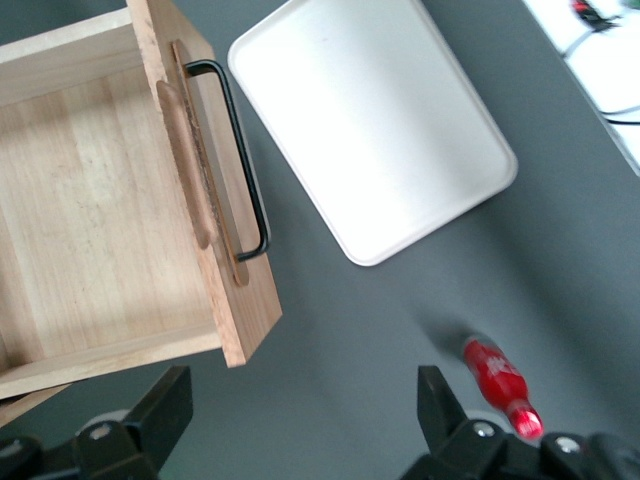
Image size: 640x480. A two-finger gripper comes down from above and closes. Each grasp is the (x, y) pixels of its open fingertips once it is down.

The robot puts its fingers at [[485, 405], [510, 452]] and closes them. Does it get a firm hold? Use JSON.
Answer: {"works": false, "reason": "misses"}

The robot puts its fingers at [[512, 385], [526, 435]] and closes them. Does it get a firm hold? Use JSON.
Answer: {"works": true}

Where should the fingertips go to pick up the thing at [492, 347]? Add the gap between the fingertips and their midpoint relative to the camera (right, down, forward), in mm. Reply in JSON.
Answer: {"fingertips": [[491, 414], [544, 399]], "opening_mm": 58, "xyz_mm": [211, 182, 417]}

